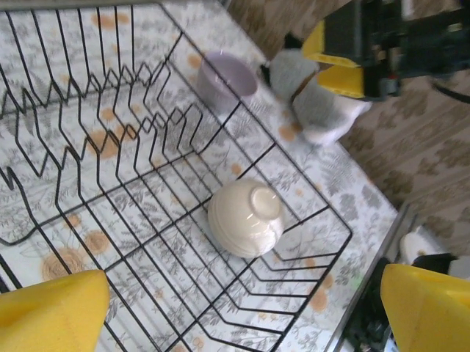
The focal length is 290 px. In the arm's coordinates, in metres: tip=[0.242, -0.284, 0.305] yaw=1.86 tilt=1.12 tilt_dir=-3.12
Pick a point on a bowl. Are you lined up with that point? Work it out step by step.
Bowl: pixel (245, 214)
Going straight down, the gripper lands at: (118, 343)
Offset right in the image ≈ 0.113 m
Offset up in the image ≈ 0.142 m
Image right, in the arm's axes = (cos(yaw), sin(yaw)) = (cos(1.86), sin(1.86)) = (-0.285, 0.958)
Image up, in the arm's axes = (-sin(yaw), cos(yaw)) = (-0.958, -0.285)
Move = offset right × image right + offset up × image up = 0.113 × (-0.285, 0.958) + 0.142 × (-0.958, -0.285) = (-0.168, 0.068) m
Target = tip + move = (0.242, -0.284) + (-0.168, 0.068) = (0.074, -0.216) m
Distance to move = √((-0.168)² + 0.068²) = 0.181 m
Lined up (within 0.02 m)? 0.181 ≥ 0.02, so no
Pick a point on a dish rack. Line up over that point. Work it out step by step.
Dish rack: pixel (116, 158)
Going straight down, the gripper lands at: (118, 343)
Offset right in the image ≈ -0.052 m
Offset up in the image ≈ 0.228 m
Image right, in the arm's axes = (cos(yaw), sin(yaw)) = (cos(1.86), sin(1.86)) = (-0.285, 0.958)
Image up, in the arm's axes = (-sin(yaw), cos(yaw)) = (-0.958, -0.285)
Move = offset right × image right + offset up × image up = -0.052 × (-0.285, 0.958) + 0.228 × (-0.958, -0.285) = (-0.204, -0.115) m
Target = tip + move = (0.242, -0.284) + (-0.204, -0.115) = (0.038, -0.399) m
Distance to move = √((-0.204)² + (-0.115)²) = 0.234 m
Lined up before the move (within 0.02 m)? 0.234 ≥ 0.02, so no
